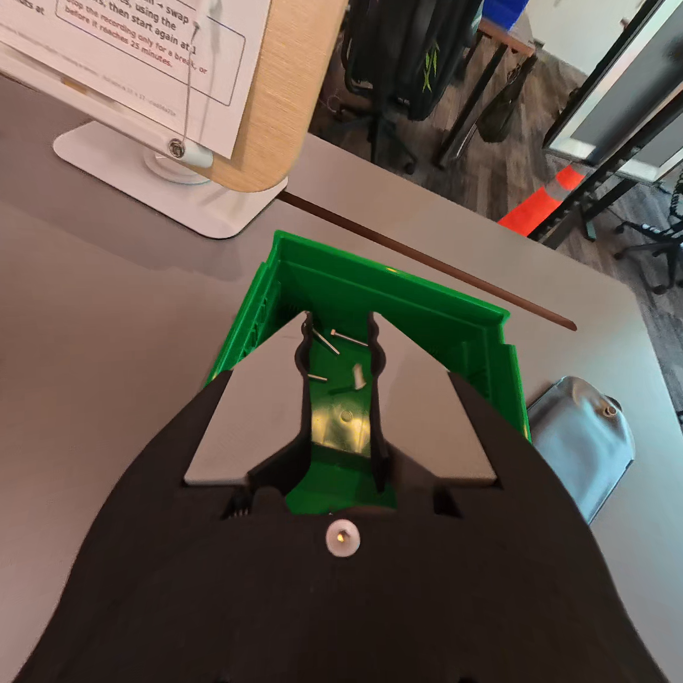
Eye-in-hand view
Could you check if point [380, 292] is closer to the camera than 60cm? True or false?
True.
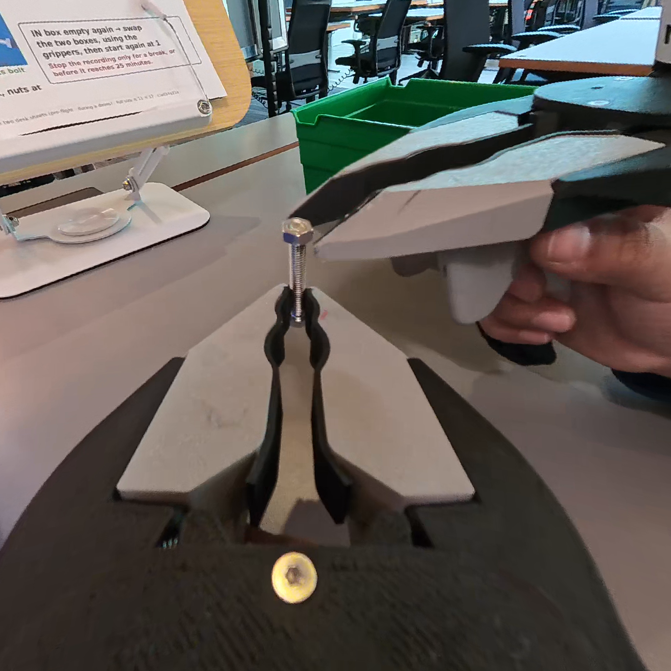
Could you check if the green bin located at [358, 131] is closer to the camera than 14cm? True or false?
False.
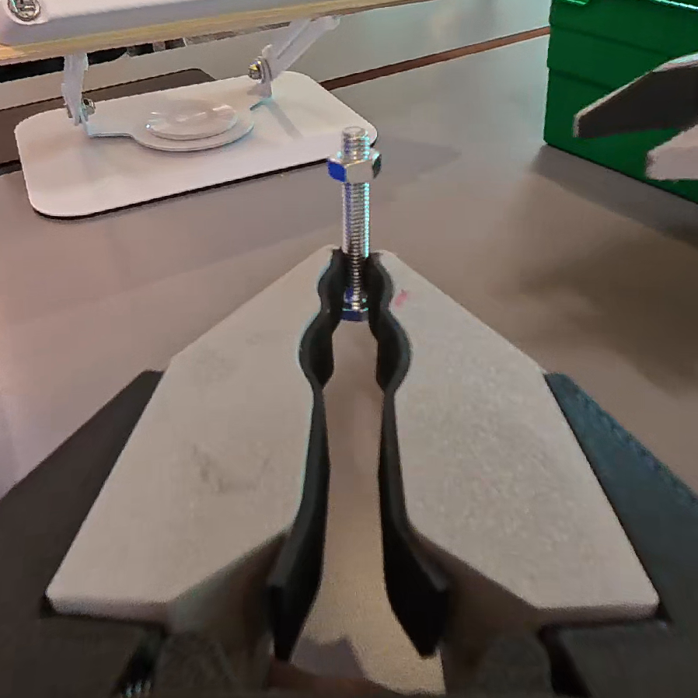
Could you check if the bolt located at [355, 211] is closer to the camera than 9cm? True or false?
False.
